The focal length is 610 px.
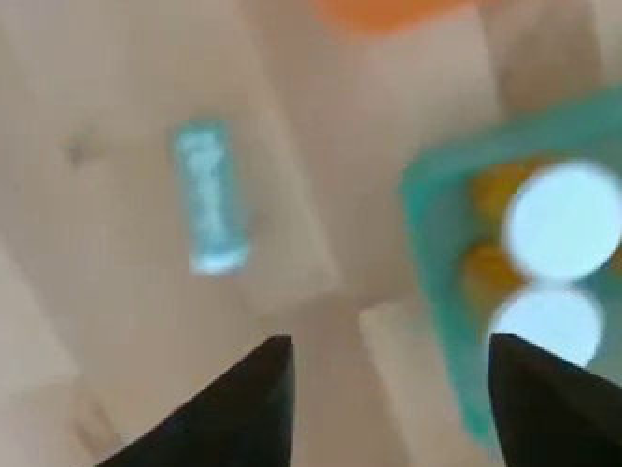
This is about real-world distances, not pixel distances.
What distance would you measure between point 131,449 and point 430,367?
0.887ft

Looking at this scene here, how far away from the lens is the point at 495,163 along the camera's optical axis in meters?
0.280

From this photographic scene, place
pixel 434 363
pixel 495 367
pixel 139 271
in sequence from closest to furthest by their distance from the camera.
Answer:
pixel 495 367 < pixel 139 271 < pixel 434 363

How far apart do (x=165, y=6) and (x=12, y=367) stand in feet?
0.624

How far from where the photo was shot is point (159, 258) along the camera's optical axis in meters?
0.290

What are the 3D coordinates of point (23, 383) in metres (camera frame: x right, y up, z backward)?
(-0.145, -0.076, -0.310)

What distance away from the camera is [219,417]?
7.2 centimetres

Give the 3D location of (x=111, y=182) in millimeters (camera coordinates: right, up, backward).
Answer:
(-89, 23, -277)

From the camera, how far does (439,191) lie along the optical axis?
28.5 cm

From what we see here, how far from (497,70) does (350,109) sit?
6.7 cm

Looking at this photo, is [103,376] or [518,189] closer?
[518,189]

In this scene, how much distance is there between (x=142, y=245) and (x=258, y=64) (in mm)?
99

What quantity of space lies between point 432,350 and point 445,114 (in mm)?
121

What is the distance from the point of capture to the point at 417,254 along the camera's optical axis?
0.296 meters

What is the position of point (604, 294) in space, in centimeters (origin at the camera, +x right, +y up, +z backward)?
(15.3, -3.2, -30.8)

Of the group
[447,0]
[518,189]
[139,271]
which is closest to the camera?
[518,189]

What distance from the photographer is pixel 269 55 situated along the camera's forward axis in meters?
0.262

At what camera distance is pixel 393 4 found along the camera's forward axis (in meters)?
0.257

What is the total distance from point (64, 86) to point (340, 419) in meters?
0.212

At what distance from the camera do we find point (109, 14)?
0.254 metres

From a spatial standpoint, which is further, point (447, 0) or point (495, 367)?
point (447, 0)

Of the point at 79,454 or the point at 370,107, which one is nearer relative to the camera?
the point at 370,107

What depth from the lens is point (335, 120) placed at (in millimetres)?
273
